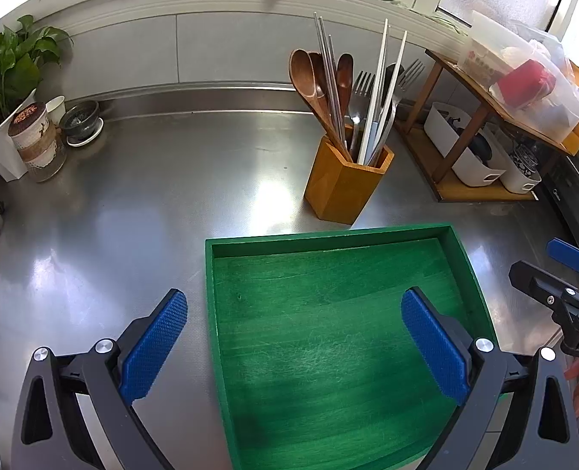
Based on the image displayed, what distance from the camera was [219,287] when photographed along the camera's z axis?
10.26 inches

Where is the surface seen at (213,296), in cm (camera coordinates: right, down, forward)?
(-6.8, 5.5, 22.3)

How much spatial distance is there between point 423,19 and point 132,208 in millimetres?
577

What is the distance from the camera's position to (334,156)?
26.5cm

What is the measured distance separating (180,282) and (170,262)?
0.089 feet

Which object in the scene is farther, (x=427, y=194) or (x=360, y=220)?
(x=427, y=194)

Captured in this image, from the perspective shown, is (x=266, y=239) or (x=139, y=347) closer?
(x=139, y=347)

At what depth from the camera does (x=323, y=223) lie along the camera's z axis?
1.114 ft

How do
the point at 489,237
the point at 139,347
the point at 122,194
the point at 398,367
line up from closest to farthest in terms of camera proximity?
the point at 139,347 → the point at 398,367 → the point at 122,194 → the point at 489,237

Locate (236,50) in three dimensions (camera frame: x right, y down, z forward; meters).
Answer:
(-0.091, -0.303, 0.351)

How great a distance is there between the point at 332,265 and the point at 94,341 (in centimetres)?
28.5

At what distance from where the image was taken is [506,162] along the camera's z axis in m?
0.445

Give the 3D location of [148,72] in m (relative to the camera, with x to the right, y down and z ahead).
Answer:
(-0.249, -0.277, 0.344)

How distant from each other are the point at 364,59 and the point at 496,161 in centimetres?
37.1

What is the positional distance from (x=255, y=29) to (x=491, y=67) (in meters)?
0.408

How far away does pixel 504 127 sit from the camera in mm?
459

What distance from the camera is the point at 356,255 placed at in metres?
0.307

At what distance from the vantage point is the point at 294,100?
443 mm

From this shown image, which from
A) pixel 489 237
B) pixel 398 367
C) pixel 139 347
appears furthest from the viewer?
pixel 489 237

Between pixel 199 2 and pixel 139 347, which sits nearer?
pixel 139 347

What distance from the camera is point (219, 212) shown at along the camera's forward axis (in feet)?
1.051

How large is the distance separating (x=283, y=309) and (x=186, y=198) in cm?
18.8

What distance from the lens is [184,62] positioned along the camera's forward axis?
35.0cm
